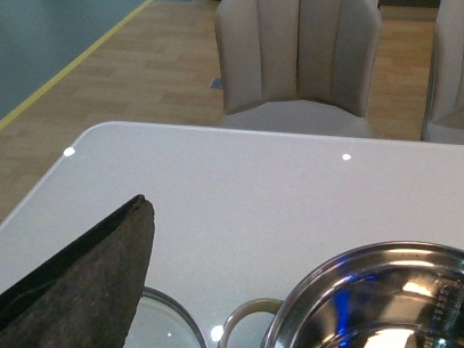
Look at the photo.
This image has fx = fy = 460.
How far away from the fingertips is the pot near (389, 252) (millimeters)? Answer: 300
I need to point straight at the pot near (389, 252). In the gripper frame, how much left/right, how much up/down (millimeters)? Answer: right 69, down 217
